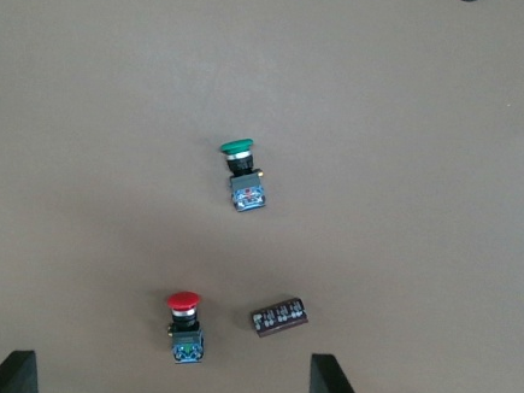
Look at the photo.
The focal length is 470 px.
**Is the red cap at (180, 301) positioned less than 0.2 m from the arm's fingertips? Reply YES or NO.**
NO

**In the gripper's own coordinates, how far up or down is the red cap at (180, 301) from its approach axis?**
down 0.106 m

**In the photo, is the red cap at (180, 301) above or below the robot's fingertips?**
above

